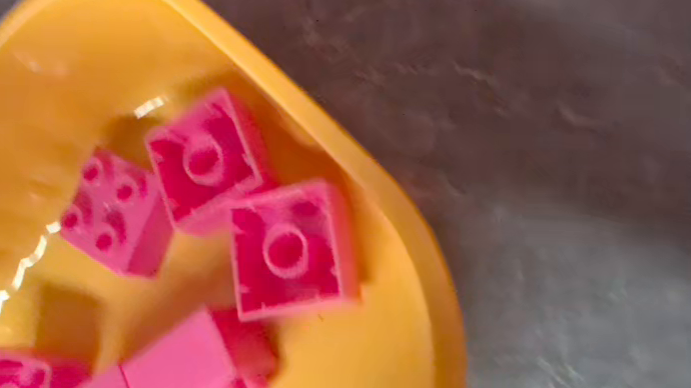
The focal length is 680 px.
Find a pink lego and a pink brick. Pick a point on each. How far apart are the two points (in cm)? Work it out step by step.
Pink lego: pixel (292, 248), depth ≈ 19.0 cm
Pink brick: pixel (112, 219), depth ≈ 21.8 cm
Gap in the image plane ≈ 5.7 cm
Depth gap = 21.8 - 19.0 = 2.8 cm
Total distance = √(gap in the image plane² + depth gap²) = √(5.7² + 2.8²) = 6.4 cm
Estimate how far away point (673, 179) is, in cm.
17.7
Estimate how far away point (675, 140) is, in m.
0.179
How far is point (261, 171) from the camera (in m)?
0.200
